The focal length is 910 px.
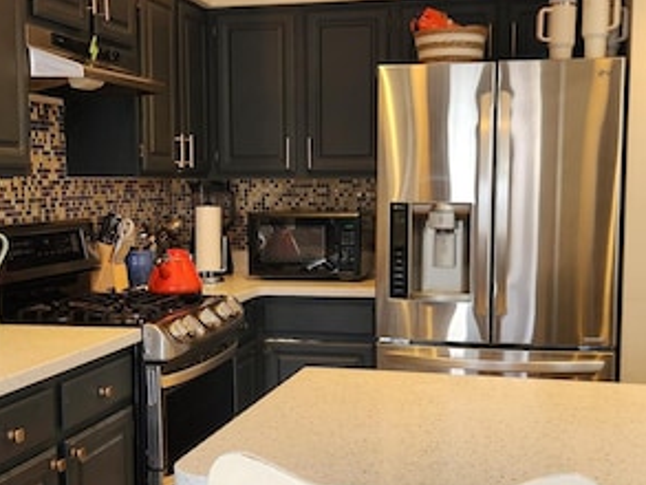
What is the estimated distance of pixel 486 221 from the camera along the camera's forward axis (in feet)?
11.0

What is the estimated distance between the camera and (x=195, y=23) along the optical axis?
157 inches

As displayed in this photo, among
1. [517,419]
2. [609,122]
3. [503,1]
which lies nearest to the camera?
[517,419]

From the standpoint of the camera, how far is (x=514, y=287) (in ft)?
11.0

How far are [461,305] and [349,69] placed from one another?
4.00 ft

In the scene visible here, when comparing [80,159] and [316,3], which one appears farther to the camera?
[316,3]

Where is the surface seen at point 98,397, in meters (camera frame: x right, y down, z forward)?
(-0.62, 0.43, 2.46)

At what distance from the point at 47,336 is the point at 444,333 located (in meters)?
1.54

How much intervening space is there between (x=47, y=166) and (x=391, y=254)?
1313 mm

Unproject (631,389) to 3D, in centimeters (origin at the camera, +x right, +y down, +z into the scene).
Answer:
(65, 31, 190)

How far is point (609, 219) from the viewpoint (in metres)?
3.27

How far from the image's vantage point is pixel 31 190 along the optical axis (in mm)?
3173

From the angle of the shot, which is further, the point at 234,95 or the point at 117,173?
the point at 234,95

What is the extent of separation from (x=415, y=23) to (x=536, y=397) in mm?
2303

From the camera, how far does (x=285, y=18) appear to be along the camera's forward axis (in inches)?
160

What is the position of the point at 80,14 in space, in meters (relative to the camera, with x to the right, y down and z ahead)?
(-0.79, -0.74, 2.96)

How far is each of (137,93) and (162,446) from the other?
4.46ft

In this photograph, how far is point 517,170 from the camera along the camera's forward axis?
332cm

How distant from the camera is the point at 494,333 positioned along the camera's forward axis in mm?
3371

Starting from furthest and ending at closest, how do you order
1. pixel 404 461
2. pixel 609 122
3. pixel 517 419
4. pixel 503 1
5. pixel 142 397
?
pixel 503 1
pixel 609 122
pixel 142 397
pixel 517 419
pixel 404 461

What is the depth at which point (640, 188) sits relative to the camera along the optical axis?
10.8 ft

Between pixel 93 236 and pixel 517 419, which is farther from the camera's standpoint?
pixel 93 236

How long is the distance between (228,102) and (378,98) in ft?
2.68
